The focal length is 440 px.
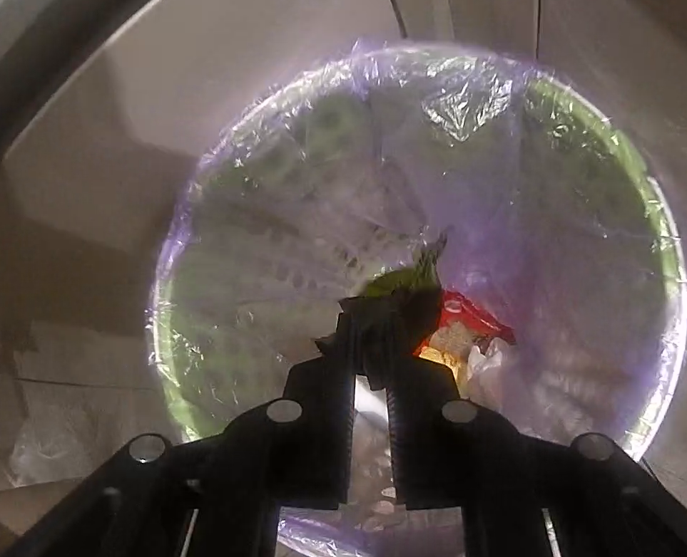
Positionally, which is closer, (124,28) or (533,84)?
(124,28)

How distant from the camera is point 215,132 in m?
0.24

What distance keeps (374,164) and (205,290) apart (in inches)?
5.07

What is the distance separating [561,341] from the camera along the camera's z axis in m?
0.27

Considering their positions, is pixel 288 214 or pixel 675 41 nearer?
pixel 675 41

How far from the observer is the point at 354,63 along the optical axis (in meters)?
0.22

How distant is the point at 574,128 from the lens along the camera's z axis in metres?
0.18

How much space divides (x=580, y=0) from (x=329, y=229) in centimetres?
22.8

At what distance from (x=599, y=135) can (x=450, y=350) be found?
0.28 meters

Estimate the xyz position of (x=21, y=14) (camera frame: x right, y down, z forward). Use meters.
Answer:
(-0.128, -0.095, 0.113)

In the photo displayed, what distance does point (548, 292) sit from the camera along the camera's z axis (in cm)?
27.4

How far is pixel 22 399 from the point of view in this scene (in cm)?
35.3

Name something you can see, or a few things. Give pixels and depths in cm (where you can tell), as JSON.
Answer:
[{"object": "green leafy scrap", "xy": [404, 281]}, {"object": "purple bag", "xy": [678, 247], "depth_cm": 15.2}, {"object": "red wrapper", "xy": [471, 310], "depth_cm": 37.8}]

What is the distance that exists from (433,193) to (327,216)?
3.13 inches

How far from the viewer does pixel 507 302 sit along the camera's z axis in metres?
0.33

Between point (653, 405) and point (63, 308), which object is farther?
point (63, 308)

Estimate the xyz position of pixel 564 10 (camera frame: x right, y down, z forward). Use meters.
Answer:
(0.099, -0.118, 0.151)

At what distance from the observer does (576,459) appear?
0.218 ft
